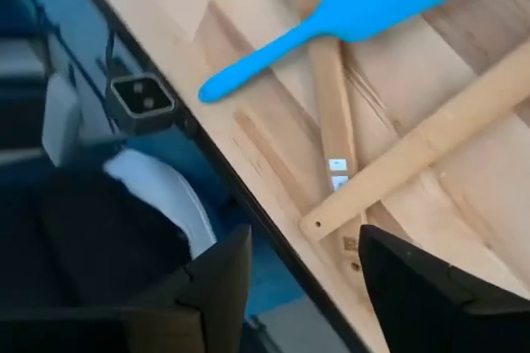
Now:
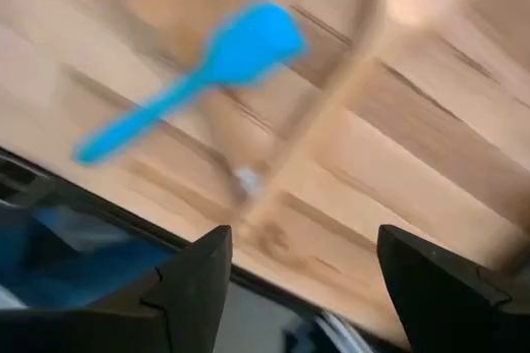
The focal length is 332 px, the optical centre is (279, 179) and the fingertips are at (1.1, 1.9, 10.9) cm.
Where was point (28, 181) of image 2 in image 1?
[164, 105]
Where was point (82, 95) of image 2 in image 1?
[218, 33]
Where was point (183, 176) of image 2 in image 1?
[278, 142]
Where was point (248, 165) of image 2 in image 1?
[346, 157]
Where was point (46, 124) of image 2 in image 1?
[188, 57]
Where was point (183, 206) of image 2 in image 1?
[271, 174]
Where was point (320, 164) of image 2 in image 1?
[440, 183]
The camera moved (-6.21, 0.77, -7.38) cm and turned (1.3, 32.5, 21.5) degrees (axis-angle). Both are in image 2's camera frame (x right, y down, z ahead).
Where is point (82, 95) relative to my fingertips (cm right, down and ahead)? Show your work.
In image 1: (218, 33)
Lens distortion: small
Corrected for the turn = (218, 33) rotated by (-1.3, -32.5, -21.5) degrees = (-103, 75)
Shift in x = -103 - 82 = -185 px
Pixels from centre = -103 - 279 = -382 px
Depth = (focal length * move right - pixels from centre * move ahead) / shift = (332 * (-6.21) - (-382) * (-7.38)) / (-185) = (-2061.72 - 2819.16) / (-185) = -4880.88 / (-185) = 26.4 cm
Right of the camera ~ -15.9 cm
Down from the camera ~ -6.8 cm
From the fingertips = (right, down, depth) - fingertips = (-15.9, -6.8, 26.4) - (1.1, 1.9, 10.9) = (-17.0, -8.7, 15.5) cm
Is that point where the fingertips would close? no
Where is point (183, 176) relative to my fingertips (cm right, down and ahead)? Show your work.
In image 1: (278, 142)
Lens distortion: small
Corrected for the turn = (278, 142) rotated by (-1.3, -32.5, -21.5) degrees = (55, 187)
Shift in x = 55 - 183 = -128 px
Pixels from centre = 55 - 279 = -224 px
Depth = (focal length * move right - pixels from centre * move ahead) / shift = (332 * (-6.21) - (-224) * (-7.38)) / (-128) = (-2061.72 - 1653.12) / (-128) = -3714.84 / (-128) = 29.0 cm
Right of the camera = (x - centre x) * depth / focal length = (183 - 279) * 29.0 / 332 = -8.4 cm
Down from the camera = (y - centre y) * depth / focal length = (176 - 179) * 29.0 / 332 = -0.3 cm
From the fingertips = (right, down, depth) - fingertips = (-8.4, -0.3, 29.0) - (1.1, 1.9, 10.9) = (-9.5, -2.2, 18.1) cm
Is that point where the fingertips would close? no
